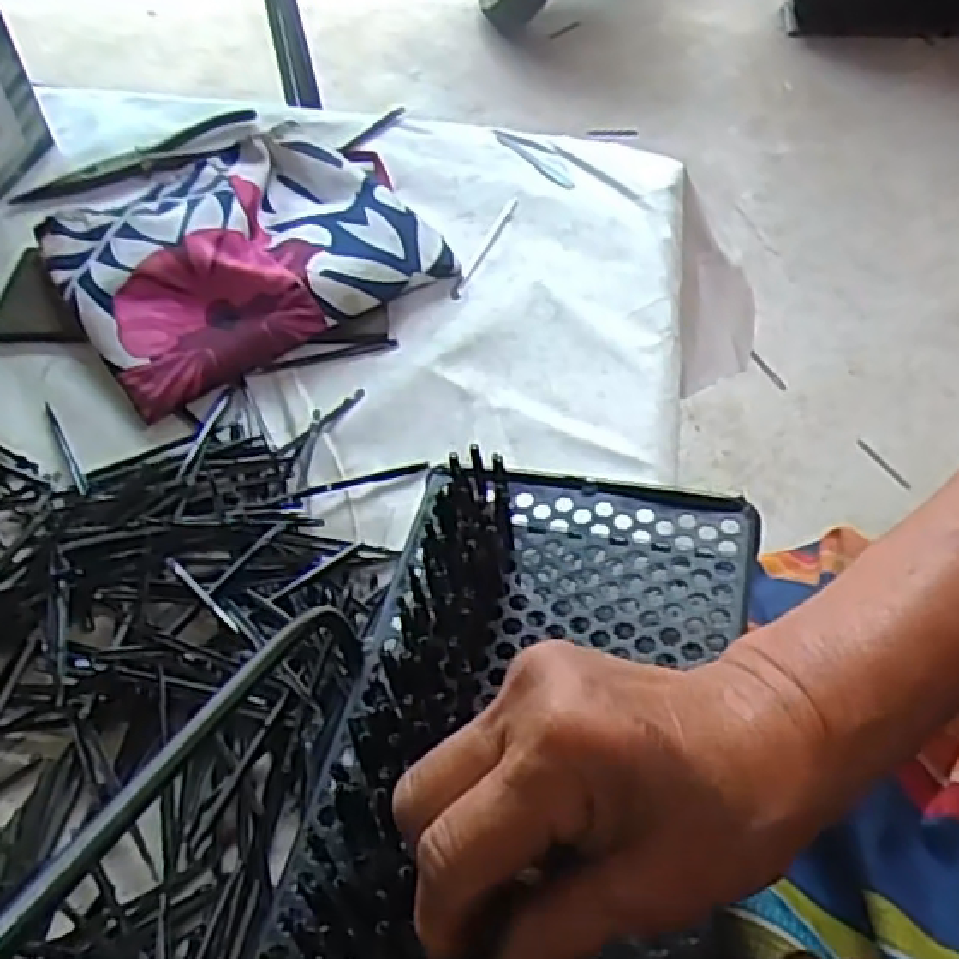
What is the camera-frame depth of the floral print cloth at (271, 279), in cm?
64.4
